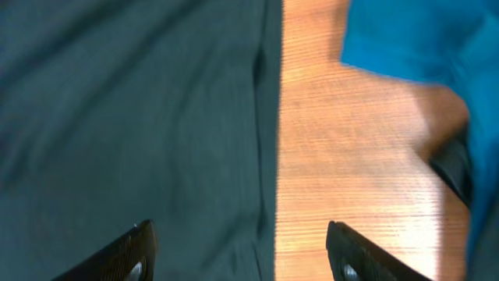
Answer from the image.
How far ahead, along the approach direction, is the blue fabric at 425,41 from the gripper fingers? (in m) Answer: 0.128 m.
Please say whether the blue fabric at 425,41 lies to the right of the robot's hand. True or false? Answer: True.
Give the two-axis move, ignoring depth, that centers the gripper on the black fabric at 139,79. (in m) Answer: Left: 0.107 m; up: 0.023 m.
